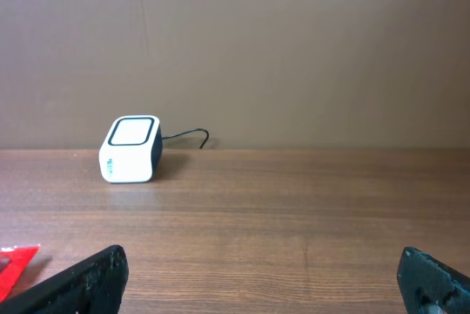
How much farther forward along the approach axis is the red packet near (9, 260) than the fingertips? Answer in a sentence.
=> Along where the gripper points, the separation between its tips and the red packet near (9, 260) is 6.2 inches.
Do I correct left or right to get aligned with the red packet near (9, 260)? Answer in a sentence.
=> For alignment with the red packet near (9, 260), the direction of travel is left.
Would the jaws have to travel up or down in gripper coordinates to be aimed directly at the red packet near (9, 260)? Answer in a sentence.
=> In the gripper frame, the vertical direction toward the red packet near (9, 260) is down.
